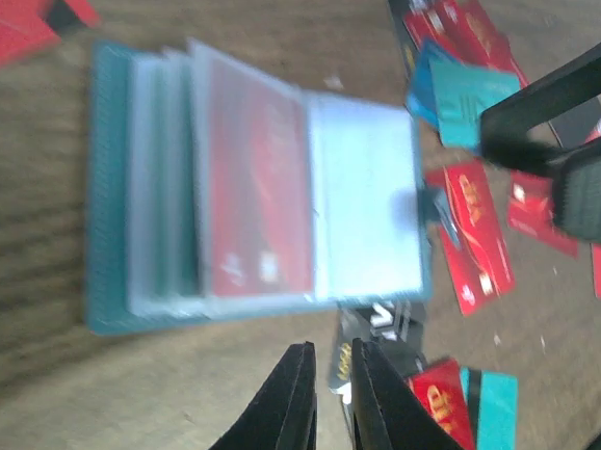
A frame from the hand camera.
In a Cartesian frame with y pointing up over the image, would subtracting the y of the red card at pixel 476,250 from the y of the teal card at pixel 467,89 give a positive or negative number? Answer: Positive.
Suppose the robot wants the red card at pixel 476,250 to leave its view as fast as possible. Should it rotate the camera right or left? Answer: Left.
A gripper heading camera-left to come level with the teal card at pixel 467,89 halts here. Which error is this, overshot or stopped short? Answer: Overshot.
